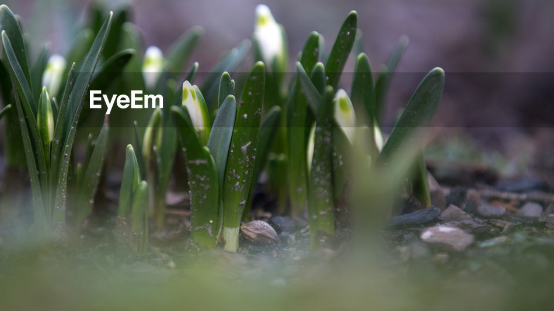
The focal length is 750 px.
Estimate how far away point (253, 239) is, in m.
0.283
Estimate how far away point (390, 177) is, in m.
0.266
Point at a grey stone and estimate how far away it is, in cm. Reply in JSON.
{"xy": [448, 237], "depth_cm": 26.4}
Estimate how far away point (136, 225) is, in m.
0.276
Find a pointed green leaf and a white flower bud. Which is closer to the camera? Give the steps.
Pointed green leaf: pixel (76, 112), depth ≈ 26.9 cm
White flower bud: pixel (269, 39), depth ≈ 30.9 cm
Comparison: 26.9 < 30.9
Closer: pointed green leaf
